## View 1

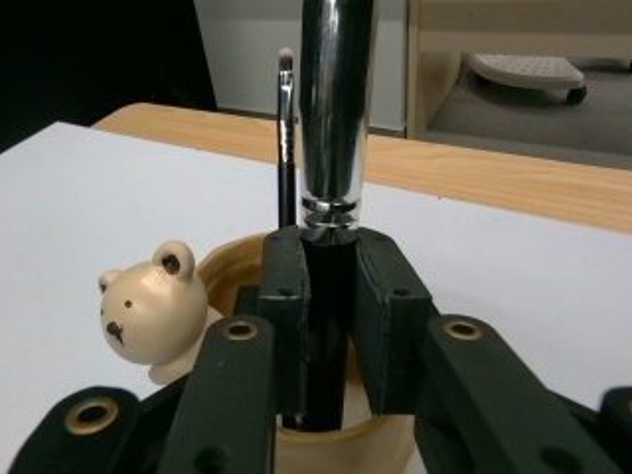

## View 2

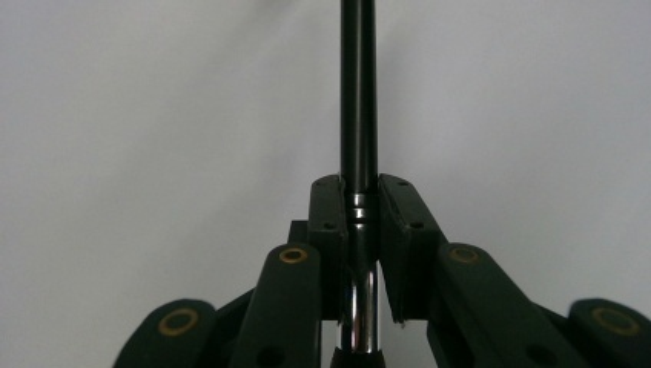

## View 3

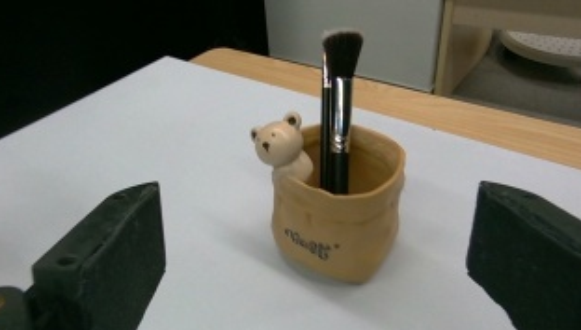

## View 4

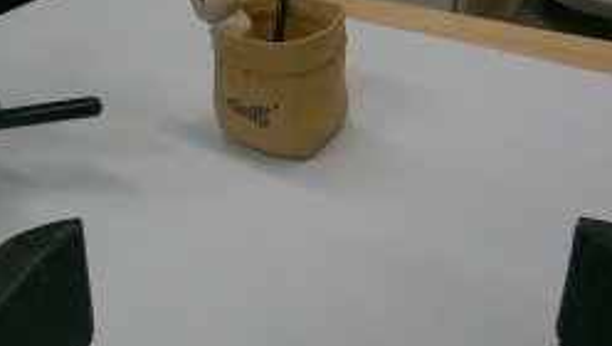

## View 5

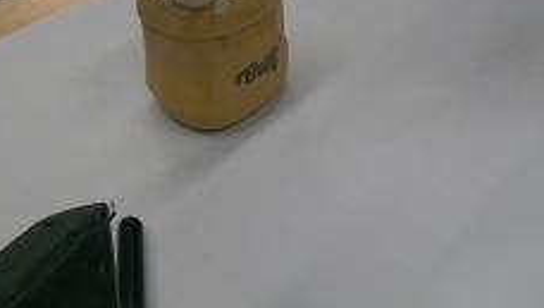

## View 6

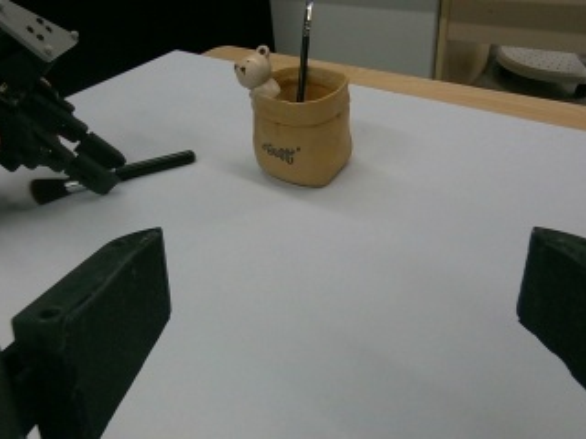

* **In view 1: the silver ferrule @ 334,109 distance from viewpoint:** 84 millimeters
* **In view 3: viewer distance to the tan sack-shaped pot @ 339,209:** 215 millimeters
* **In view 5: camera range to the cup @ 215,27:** 259 millimeters
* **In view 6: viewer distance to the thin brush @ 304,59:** 328 millimeters
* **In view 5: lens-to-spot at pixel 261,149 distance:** 292 millimeters
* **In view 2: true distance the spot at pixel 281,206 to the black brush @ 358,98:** 73 millimeters
